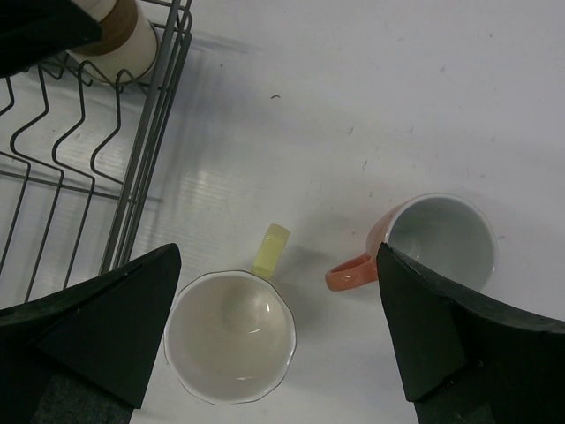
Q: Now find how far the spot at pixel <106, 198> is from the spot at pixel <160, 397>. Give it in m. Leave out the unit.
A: 0.192
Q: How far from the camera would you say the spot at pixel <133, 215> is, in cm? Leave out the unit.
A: 32.4
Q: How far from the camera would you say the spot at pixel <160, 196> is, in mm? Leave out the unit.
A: 333
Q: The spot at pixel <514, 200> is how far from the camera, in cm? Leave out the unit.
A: 34.9
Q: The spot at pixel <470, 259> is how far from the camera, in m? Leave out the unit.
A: 0.257
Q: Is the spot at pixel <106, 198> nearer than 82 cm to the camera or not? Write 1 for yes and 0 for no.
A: 1
